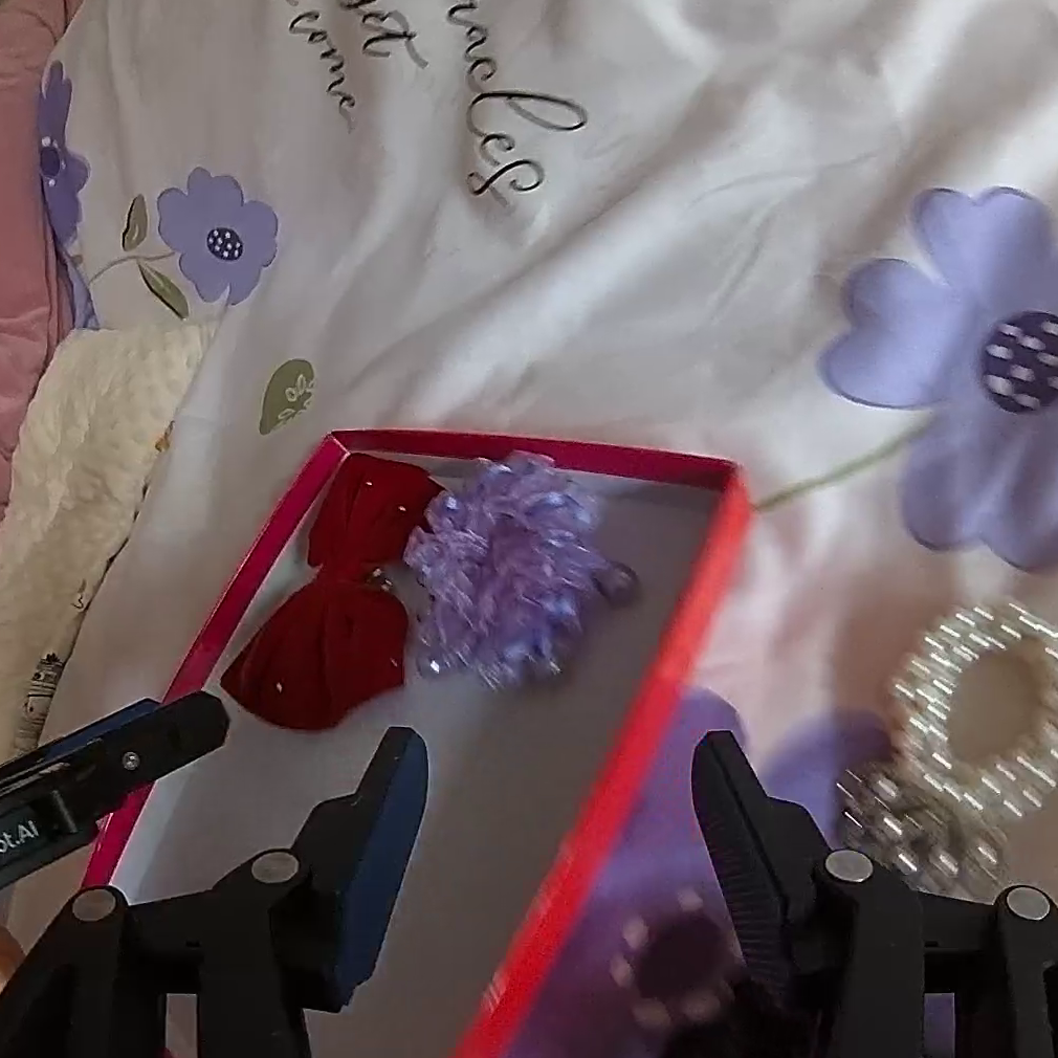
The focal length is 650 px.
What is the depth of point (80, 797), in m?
0.117
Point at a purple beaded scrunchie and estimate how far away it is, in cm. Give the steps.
Position in the image: (509, 571)
Edges: (416, 619), (597, 534)
Apparent span = sqrt((597 - 416)^2 + (619 - 534)^2) = 200 px
Actual span ≈ 6.7 cm
Distance from the camera = focal length * actual span / apparent span = 650 * 6.7 / 200 = 21.8 cm
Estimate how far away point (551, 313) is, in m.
0.270
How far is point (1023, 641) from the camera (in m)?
0.143
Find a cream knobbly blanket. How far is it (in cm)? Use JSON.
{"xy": [90, 466], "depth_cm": 43.9}
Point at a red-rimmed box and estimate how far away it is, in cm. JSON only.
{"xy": [645, 697], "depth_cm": 16.1}
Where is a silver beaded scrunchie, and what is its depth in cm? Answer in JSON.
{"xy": [1001, 697], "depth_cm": 14.1}
